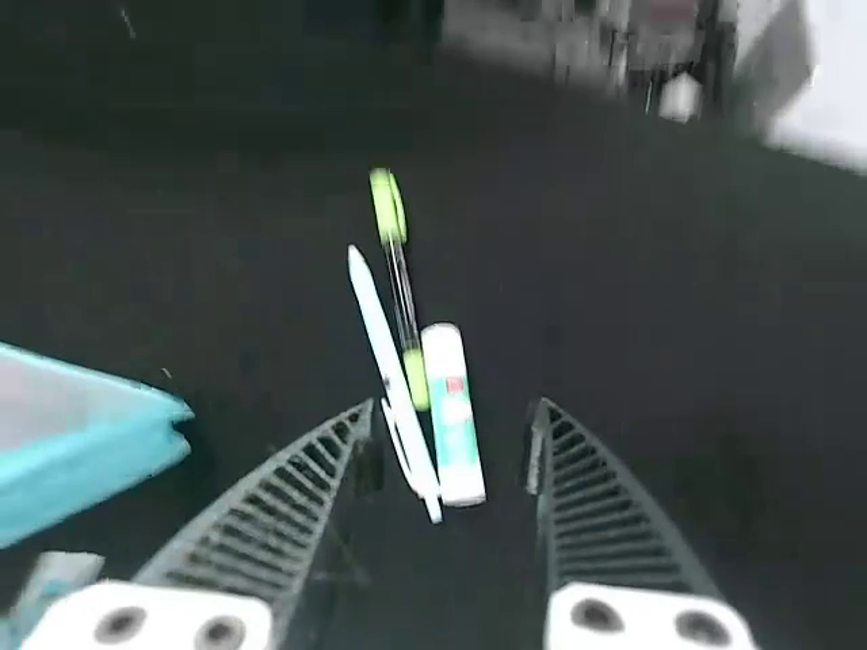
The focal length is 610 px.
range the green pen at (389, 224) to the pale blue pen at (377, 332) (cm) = 5.9
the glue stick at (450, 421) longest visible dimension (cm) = 8.6
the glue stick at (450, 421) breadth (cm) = 1.9
